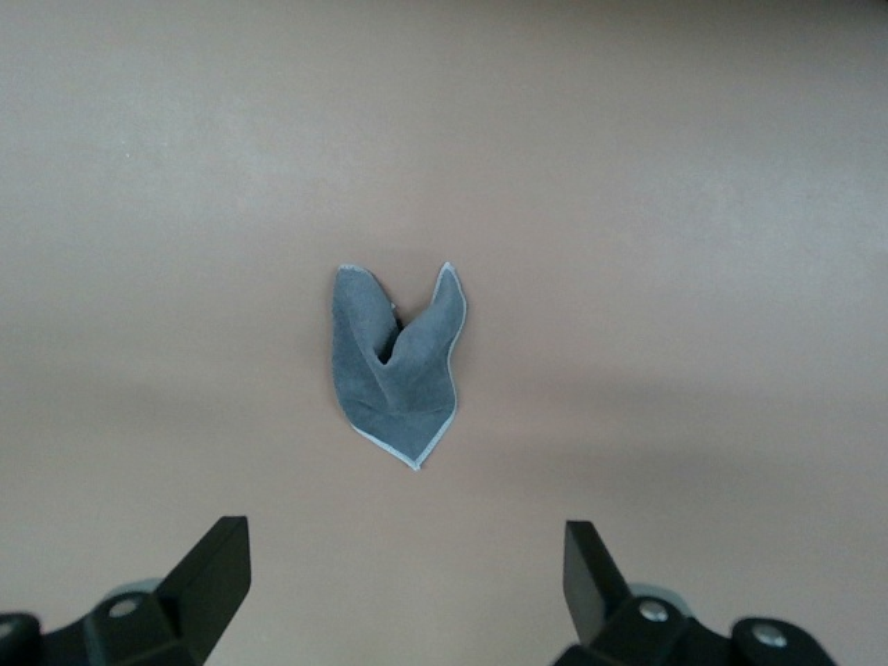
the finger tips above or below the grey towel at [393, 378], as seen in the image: below
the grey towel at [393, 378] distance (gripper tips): 31.5 cm
